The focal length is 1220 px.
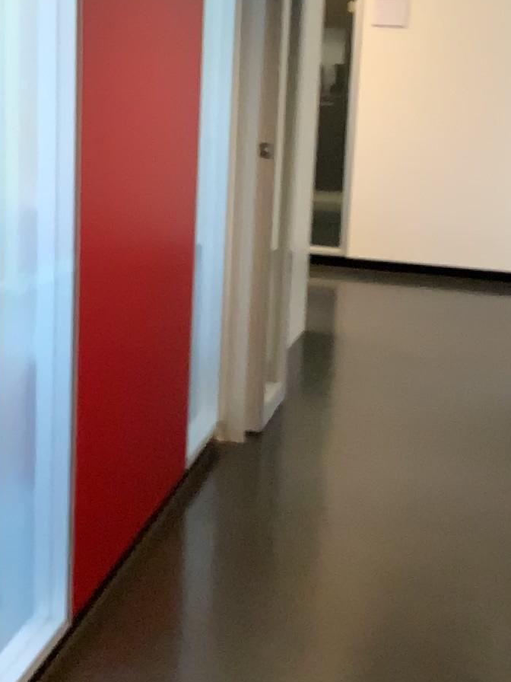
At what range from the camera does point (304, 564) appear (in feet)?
11.5

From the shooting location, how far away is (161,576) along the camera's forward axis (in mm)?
3401

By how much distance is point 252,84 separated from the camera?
4.19m

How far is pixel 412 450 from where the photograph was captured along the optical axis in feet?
14.5

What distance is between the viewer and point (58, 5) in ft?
8.66

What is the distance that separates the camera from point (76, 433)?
2.92 m

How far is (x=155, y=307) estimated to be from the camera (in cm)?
348

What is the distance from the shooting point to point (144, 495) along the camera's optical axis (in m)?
3.55

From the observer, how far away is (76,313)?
2840 millimetres

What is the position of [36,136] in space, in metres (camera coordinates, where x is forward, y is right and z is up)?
(2.61, -0.47, 0.44)

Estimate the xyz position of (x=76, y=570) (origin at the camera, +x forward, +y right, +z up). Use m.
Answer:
(3.06, -0.44, -0.56)
